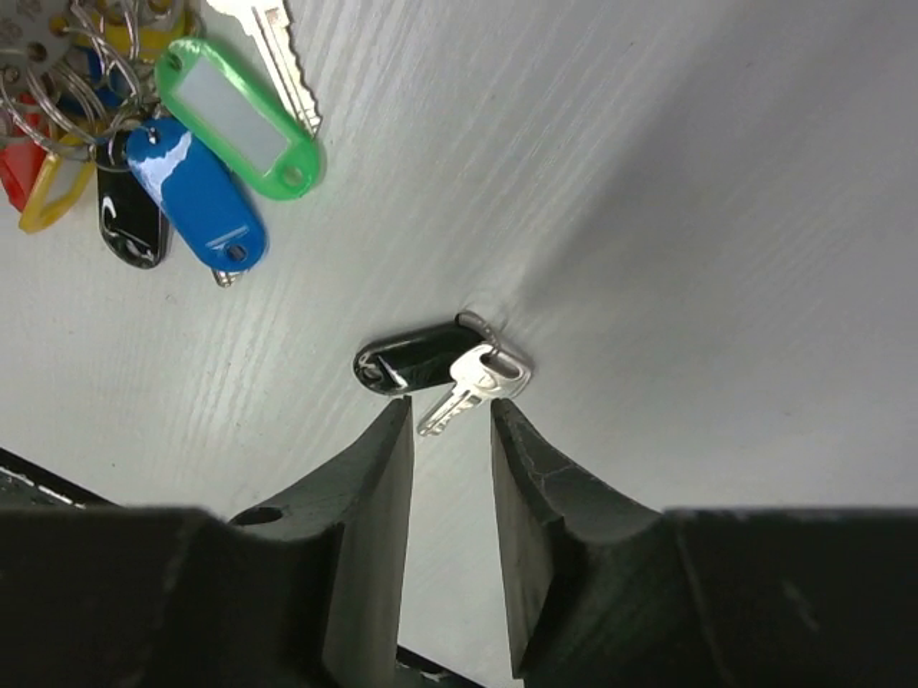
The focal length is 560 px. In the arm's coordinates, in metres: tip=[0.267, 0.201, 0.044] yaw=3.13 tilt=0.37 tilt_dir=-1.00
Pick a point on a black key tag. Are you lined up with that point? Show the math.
Black key tag: at (409, 361)
Where the gripper would land: (473, 345)
Gap right in the image ≈ -0.021 m
Gap up in the image ≈ -0.008 m
Image right, in the arm's axes = (cos(yaw), sin(yaw)) = (cos(3.13), sin(3.13)) = (-1.000, 0.012)
Image up, in the arm's axes = (-sin(yaw), cos(yaw)) = (-0.012, -1.000)
Move = gap right × image right + gap up × image up = -0.021 × (-1.000, 0.012) + (-0.008) × (-0.012, -1.000) = (0.021, 0.008) m
Goal = tip + move = (0.267, 0.201) + (0.021, 0.008) = (0.288, 0.209) m
Distance to move = √(0.021² + 0.008²) = 0.022 m
Lined up (within 0.02 m)? 0.022 ≥ 0.02, so no
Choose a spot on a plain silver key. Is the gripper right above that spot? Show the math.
Plain silver key: at (485, 373)
Where the gripper would land: (473, 345)
Gap right in the image ≈ 0.004 m
Gap up in the image ≈ -0.010 m
Image right, in the arm's axes = (cos(yaw), sin(yaw)) = (cos(3.13), sin(3.13)) = (-1.000, 0.012)
Image up, in the arm's axes = (-sin(yaw), cos(yaw)) = (-0.012, -1.000)
Move = gap right × image right + gap up × image up = 0.004 × (-1.000, 0.012) + (-0.010) × (-0.012, -1.000) = (-0.004, 0.010) m
Goal = tip + move = (0.267, 0.201) + (-0.004, 0.010) = (0.263, 0.211) m
Distance to move = √((-0.004)² + 0.010²) = 0.011 m
Lined up (within 0.02 m)? 0.011 < 0.02, so yes
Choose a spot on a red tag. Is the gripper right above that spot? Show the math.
Red tag: at (23, 156)
Where the gripper would land: (473, 345)
Gap right in the image ≈ -0.133 m
Gap up in the image ≈ 0.053 m
Image right, in the arm's axes = (cos(yaw), sin(yaw)) = (cos(3.13), sin(3.13)) = (-1.000, 0.012)
Image up, in the arm's axes = (-sin(yaw), cos(yaw)) = (-0.012, -1.000)
Move = gap right × image right + gap up × image up = -0.133 × (-1.000, 0.012) + 0.053 × (-0.012, -1.000) = (0.132, -0.055) m
Goal = tip + move = (0.267, 0.201) + (0.132, -0.055) = (0.399, 0.146) m
Distance to move = √(0.132² + (-0.055)²) = 0.143 m
Lined up (within 0.02 m)? 0.143 ≥ 0.02, so no
